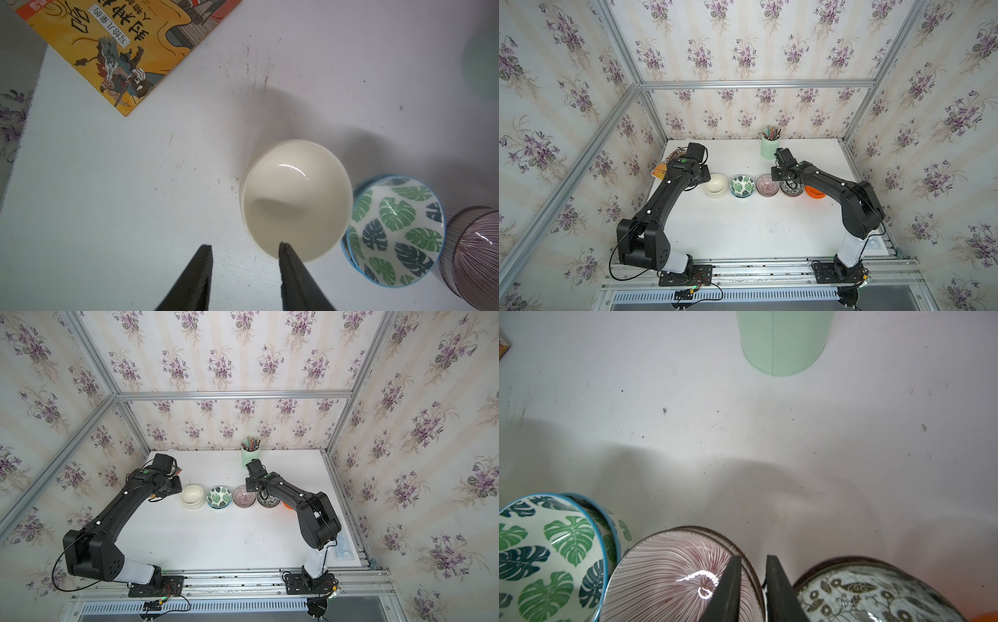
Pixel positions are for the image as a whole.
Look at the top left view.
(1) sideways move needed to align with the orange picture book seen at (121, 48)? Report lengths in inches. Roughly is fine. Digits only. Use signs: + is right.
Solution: -6
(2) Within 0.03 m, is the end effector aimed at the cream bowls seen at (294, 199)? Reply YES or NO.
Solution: NO.
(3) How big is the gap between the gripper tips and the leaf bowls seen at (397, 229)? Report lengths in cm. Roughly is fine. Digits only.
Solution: 25
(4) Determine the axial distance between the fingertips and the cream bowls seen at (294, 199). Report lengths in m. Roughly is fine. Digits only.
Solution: 0.11
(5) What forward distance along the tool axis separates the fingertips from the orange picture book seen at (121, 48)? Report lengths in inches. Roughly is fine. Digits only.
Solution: 8
